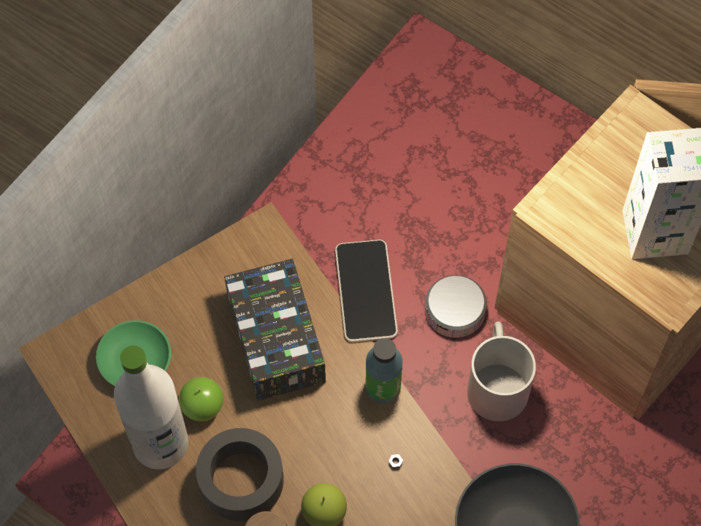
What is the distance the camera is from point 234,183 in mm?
2863

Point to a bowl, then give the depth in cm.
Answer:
(128,337), 225.1 cm

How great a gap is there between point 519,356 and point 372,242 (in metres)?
0.282

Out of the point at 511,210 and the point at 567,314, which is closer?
the point at 567,314

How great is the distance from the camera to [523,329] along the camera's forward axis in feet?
7.387

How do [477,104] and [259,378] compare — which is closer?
[259,378]

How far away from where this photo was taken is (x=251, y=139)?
2816 millimetres

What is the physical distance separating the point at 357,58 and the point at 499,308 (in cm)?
111.2

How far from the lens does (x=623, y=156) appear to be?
2.043 meters

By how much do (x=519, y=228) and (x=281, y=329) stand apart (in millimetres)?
370

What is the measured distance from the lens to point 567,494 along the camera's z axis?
6.931 ft

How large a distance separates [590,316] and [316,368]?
0.375 metres

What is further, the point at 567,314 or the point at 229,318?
the point at 229,318

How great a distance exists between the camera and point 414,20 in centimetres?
249.1

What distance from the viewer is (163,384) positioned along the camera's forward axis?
200.1 centimetres

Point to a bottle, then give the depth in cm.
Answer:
(150, 411), 199.7 cm

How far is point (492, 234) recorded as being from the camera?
232.9cm

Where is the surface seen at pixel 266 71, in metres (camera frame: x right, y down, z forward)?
(-0.140, -0.321, 2.704)

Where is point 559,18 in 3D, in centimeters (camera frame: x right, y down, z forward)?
(42.5, -49.6, 328.4)
